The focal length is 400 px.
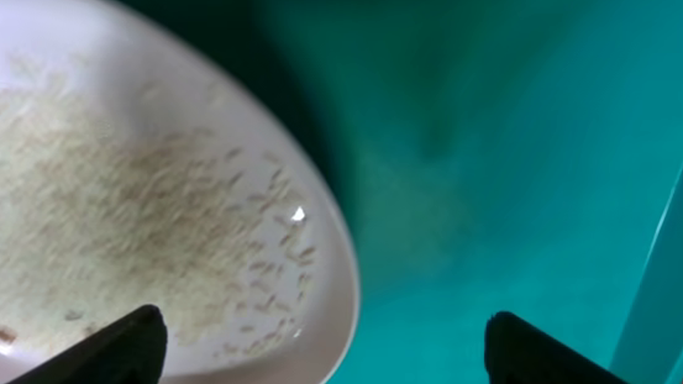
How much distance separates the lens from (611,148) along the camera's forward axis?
119 millimetres

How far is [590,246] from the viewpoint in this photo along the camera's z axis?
13.9cm

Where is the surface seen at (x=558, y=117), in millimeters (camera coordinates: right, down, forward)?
(61, -21, 114)

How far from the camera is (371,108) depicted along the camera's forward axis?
0.114 meters

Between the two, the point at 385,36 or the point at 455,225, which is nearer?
the point at 385,36

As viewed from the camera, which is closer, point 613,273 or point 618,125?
point 618,125

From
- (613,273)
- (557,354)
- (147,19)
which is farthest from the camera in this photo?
(613,273)

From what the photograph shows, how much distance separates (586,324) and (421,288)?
0.223 ft

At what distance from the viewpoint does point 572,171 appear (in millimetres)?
124

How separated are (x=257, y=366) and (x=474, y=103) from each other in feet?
0.438

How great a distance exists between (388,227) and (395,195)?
1.3 cm

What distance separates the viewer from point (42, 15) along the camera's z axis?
9.4 centimetres

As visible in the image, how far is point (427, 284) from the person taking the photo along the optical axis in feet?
0.497

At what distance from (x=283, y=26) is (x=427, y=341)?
0.135m

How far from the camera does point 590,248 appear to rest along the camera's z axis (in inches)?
5.51

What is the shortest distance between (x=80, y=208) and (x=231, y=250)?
0.049m

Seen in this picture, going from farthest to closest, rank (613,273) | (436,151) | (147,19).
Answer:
(613,273)
(436,151)
(147,19)

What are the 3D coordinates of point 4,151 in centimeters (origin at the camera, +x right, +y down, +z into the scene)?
(-9.8, -1.2, 11.2)

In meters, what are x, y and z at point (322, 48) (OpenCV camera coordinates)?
(-0.005, -0.038, 0.105)

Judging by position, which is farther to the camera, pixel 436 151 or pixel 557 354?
pixel 436 151

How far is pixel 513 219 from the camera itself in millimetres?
134

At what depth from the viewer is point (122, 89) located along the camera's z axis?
10.3 centimetres

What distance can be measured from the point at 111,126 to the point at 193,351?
0.328 ft
